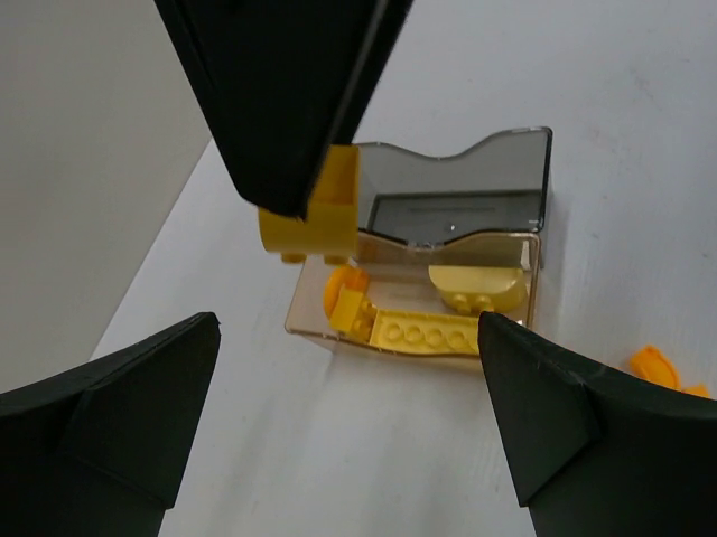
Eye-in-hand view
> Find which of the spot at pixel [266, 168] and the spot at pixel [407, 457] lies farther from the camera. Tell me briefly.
The spot at pixel [407, 457] sits farther back.
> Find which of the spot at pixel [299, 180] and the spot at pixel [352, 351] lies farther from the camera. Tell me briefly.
The spot at pixel [352, 351] sits farther back.
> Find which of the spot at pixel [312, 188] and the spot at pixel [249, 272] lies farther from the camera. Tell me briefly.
The spot at pixel [249, 272] sits farther back.
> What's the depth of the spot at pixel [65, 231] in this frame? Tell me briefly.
I'd say 431 millimetres.
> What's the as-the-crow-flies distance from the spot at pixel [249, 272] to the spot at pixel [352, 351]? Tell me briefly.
150 millimetres or so.
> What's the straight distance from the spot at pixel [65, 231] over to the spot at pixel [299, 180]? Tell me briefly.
Somewhere around 449 millimetres.
